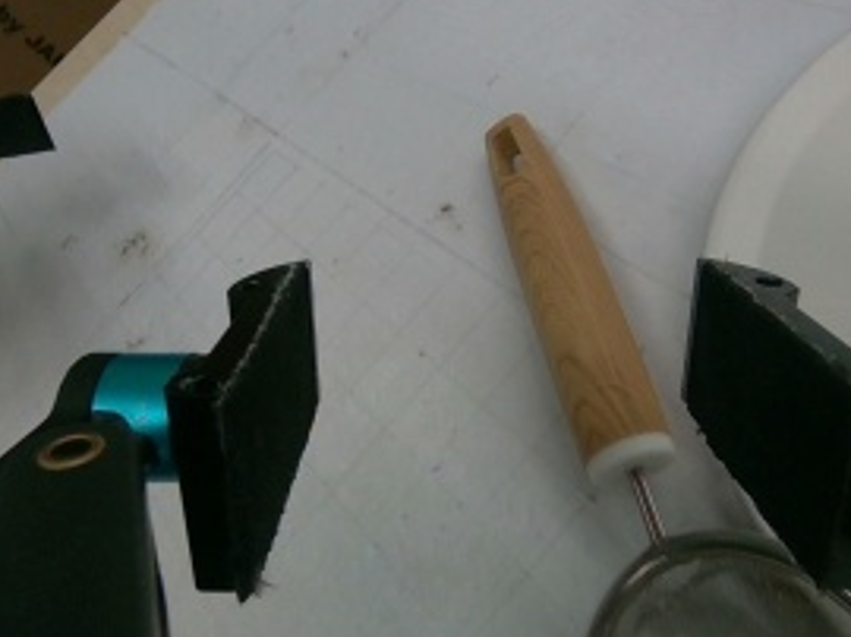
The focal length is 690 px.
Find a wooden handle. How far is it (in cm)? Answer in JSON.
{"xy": [609, 402], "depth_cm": 15.3}
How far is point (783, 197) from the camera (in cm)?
16.9
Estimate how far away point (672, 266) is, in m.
0.19
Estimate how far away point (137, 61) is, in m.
0.40
